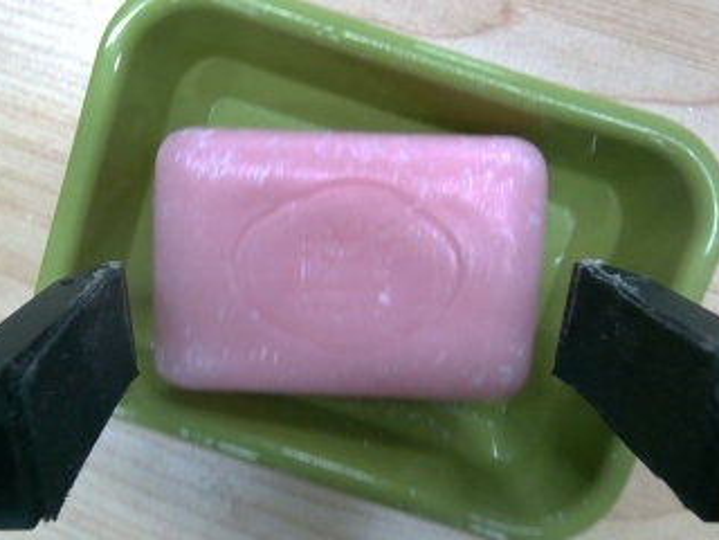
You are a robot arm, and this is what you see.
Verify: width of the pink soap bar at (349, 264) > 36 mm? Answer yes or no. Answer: yes
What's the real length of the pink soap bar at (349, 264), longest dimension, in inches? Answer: About 2.8 in, I think.
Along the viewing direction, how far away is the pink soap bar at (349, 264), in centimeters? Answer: Close to 8.8 cm.
